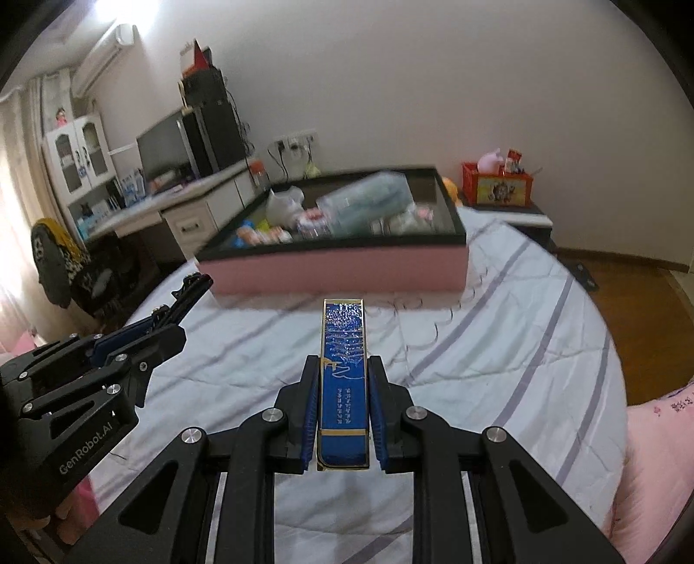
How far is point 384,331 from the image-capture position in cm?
20.4

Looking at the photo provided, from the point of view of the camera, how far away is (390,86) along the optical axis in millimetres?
953

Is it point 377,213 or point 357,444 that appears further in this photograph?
point 377,213

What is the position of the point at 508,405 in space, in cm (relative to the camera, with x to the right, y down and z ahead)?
(10.3, 6.7, 13.2)

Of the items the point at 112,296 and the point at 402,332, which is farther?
the point at 112,296

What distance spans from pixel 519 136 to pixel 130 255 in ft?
8.204

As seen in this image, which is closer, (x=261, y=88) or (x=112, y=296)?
(x=261, y=88)

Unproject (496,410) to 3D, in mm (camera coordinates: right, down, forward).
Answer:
(94, 69, 133)

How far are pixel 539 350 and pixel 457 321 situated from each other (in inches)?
2.80

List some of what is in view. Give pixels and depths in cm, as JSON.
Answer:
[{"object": "slim blue box", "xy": [342, 368], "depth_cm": 10.5}]

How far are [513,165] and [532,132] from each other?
0.252 metres

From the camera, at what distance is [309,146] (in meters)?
1.228

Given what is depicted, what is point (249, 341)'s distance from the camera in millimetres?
221

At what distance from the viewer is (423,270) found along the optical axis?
0.712 ft

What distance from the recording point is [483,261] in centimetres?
24.6

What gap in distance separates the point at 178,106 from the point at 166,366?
1.756 metres

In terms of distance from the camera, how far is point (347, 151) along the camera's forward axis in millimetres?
1216

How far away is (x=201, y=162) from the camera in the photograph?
3.379 ft
